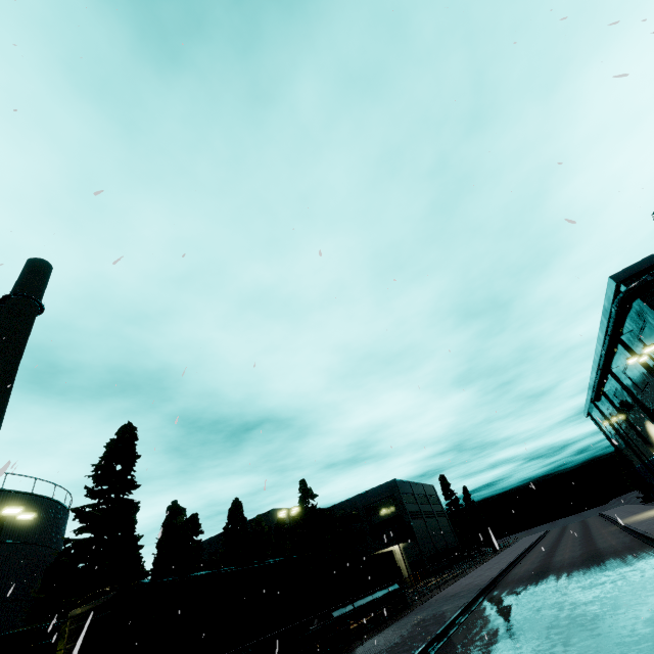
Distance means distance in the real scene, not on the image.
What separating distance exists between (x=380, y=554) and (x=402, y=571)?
2579 centimetres

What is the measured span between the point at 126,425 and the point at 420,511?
57968 mm

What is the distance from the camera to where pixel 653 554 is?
1819 cm

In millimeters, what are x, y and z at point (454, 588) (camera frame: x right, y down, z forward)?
(11569, 23741, 29734)

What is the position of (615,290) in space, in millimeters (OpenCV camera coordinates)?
(23132, -2907, 26203)

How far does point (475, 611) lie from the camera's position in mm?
18938

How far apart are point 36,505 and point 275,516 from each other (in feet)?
122

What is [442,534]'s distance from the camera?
6694cm

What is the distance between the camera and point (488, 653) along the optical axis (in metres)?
11.6

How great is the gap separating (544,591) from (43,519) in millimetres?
33475

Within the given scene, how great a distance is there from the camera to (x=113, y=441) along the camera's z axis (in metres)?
25.4

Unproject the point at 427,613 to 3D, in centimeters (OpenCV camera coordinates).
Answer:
(663, 1887, 2153)

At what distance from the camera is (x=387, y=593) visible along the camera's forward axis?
25.8 meters

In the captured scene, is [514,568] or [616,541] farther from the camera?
[514,568]

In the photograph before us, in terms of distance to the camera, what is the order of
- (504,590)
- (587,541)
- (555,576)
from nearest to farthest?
(555,576) < (504,590) < (587,541)

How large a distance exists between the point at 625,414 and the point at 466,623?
4336 centimetres

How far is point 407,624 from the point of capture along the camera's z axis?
65.9 feet

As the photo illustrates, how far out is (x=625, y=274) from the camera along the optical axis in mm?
25141

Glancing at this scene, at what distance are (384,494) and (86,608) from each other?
56.6 meters

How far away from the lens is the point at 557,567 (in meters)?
24.2

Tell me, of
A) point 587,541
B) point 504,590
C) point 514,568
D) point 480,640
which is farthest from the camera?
point 587,541

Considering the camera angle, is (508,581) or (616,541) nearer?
(508,581)

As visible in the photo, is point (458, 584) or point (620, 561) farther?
point (458, 584)
